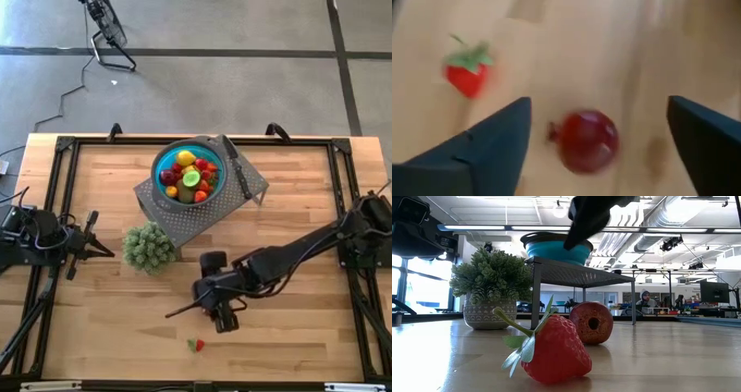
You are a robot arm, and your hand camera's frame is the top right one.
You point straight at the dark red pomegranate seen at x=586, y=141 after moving 6 millimeters left and 58 millimeters down.
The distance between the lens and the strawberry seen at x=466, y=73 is 196 millimeters.
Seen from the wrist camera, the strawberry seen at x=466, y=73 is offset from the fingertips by 95 millimeters left.
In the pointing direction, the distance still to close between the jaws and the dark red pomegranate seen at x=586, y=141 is 51 millimeters.
